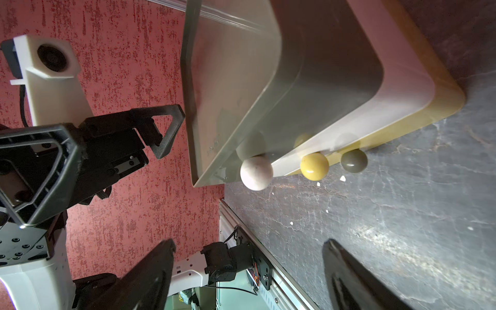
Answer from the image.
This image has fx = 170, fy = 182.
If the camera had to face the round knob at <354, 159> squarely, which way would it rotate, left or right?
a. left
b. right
b
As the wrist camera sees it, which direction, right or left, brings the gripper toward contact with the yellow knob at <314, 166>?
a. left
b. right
b
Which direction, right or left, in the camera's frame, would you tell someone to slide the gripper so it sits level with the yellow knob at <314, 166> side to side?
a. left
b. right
b
